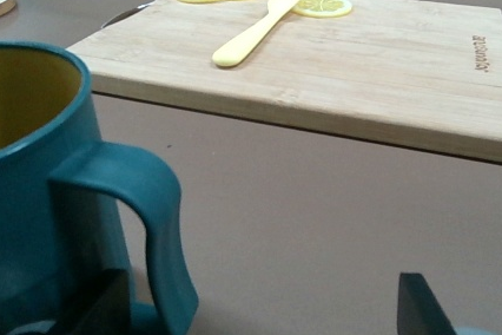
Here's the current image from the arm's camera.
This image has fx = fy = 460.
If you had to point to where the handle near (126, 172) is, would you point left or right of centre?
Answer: Left.
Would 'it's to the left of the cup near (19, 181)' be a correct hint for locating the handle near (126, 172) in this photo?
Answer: No.
